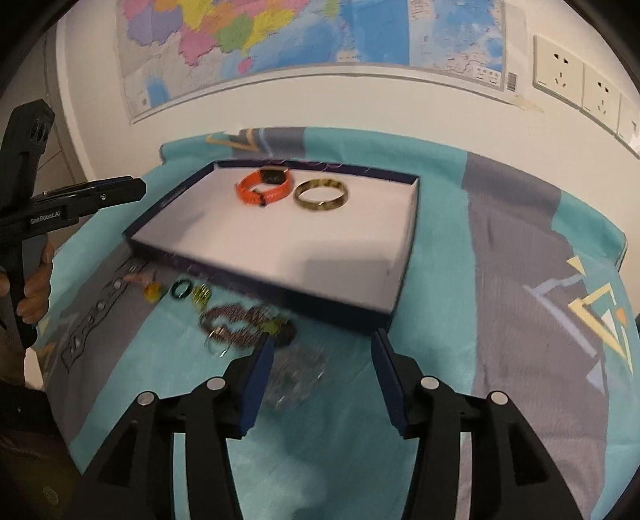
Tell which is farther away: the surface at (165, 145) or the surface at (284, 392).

the surface at (165, 145)

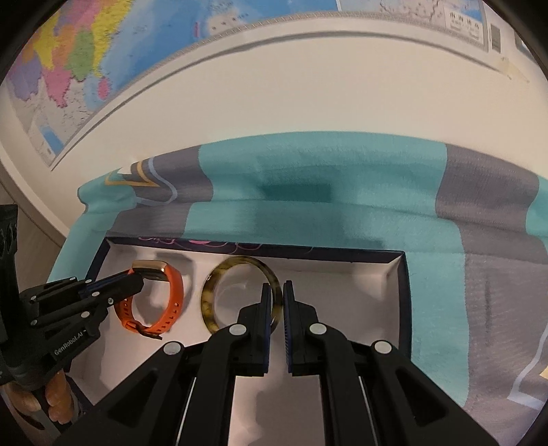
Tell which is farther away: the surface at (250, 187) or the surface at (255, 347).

the surface at (250, 187)

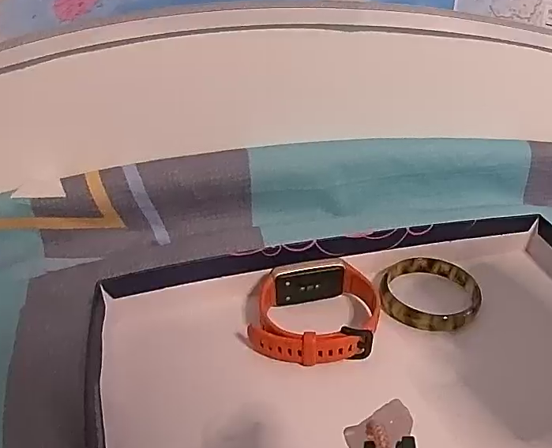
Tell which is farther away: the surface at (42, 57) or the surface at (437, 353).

the surface at (42, 57)

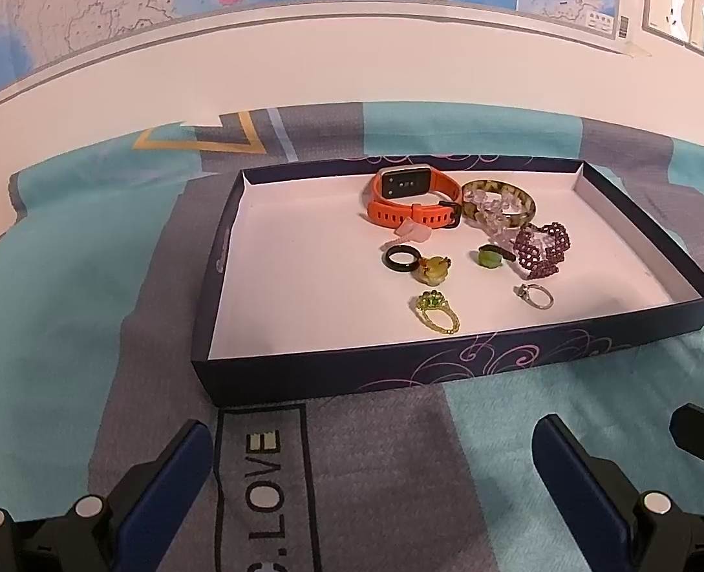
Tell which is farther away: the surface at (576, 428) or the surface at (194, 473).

the surface at (576, 428)

